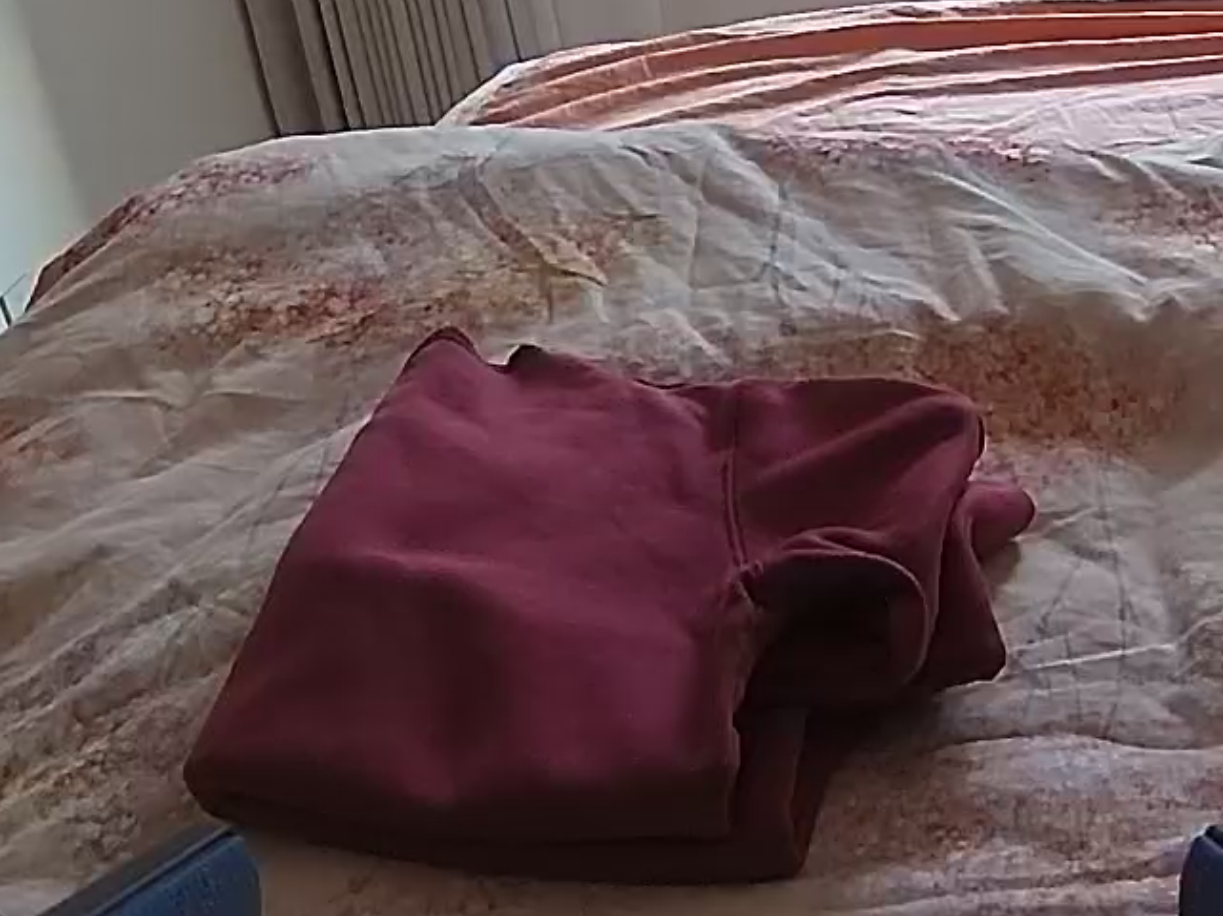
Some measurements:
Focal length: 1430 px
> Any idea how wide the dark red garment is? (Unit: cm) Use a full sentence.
For the dark red garment, the width is 25.6 cm.
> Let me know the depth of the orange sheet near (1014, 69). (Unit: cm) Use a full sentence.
The depth at the orange sheet near (1014, 69) is 143.7 cm.
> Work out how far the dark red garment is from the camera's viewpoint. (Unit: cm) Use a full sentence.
The range from the camera to the dark red garment is 48.5 cm.
